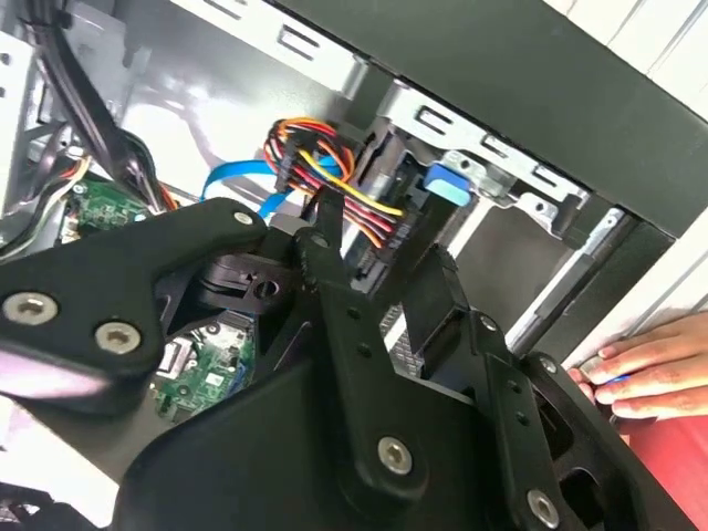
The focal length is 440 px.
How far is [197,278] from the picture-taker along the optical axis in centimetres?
10.3

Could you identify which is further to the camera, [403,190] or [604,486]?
[403,190]

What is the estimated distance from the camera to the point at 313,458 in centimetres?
6.6

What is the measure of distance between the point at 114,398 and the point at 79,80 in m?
0.15

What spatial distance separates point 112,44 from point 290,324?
7.76 inches

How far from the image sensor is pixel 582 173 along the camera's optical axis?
0.480ft

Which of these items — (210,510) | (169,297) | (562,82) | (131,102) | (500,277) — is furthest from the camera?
(131,102)

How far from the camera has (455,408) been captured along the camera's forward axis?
90mm

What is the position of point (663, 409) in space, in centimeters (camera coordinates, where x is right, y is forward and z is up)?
(26.6, 37.1, -12.6)

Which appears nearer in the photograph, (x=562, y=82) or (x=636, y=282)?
(x=562, y=82)

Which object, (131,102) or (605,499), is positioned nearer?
(605,499)

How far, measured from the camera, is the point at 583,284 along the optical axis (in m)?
0.17

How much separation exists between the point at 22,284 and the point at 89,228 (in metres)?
0.28

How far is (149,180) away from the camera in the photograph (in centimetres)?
23.3

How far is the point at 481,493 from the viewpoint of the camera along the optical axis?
74 mm

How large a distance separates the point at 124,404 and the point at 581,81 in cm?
14.5

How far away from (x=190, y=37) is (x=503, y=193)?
0.722ft

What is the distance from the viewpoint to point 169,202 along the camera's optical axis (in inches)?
9.79

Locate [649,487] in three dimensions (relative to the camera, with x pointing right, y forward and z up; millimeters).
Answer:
(60, 88, -46)

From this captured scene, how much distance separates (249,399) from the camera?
0.231 ft

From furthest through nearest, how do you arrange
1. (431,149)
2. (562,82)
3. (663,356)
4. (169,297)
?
(663,356), (431,149), (562,82), (169,297)

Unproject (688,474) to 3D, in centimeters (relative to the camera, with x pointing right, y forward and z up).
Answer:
(41.2, 53.1, -25.9)

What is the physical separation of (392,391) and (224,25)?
10.9 cm
